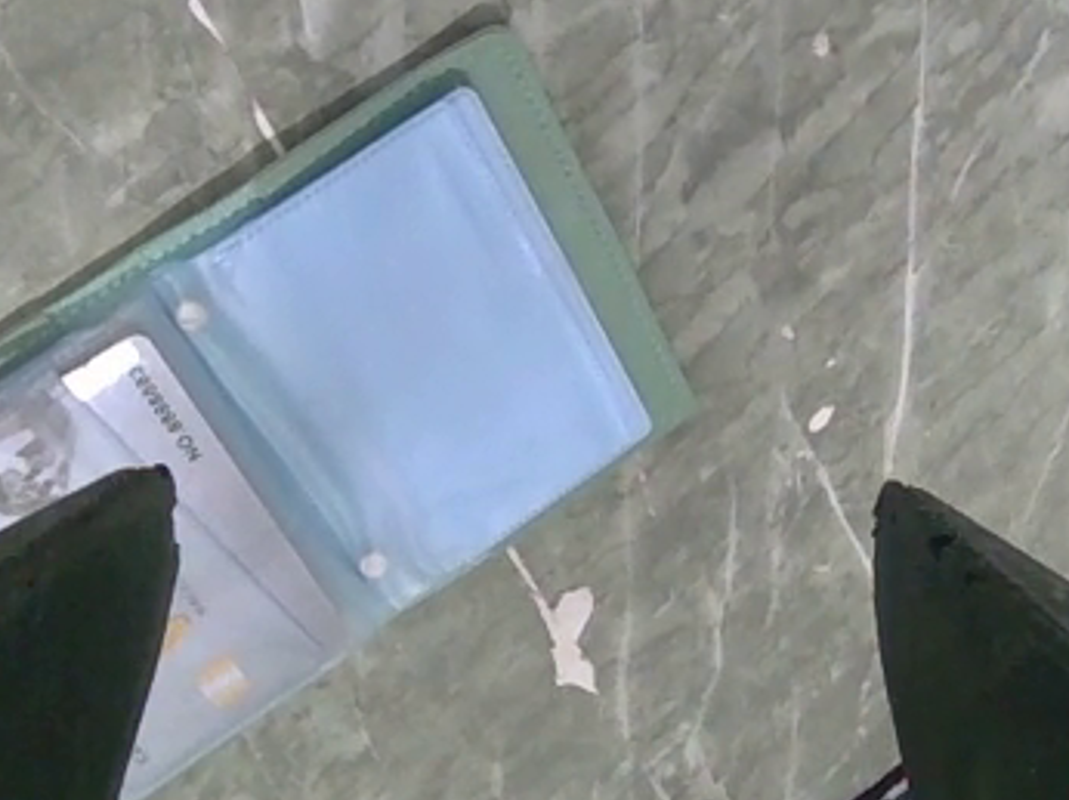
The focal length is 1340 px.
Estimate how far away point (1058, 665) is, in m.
0.093
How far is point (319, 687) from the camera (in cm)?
30.0
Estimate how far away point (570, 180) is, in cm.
27.5
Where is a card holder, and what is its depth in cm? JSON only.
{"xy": [381, 316], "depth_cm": 26.1}
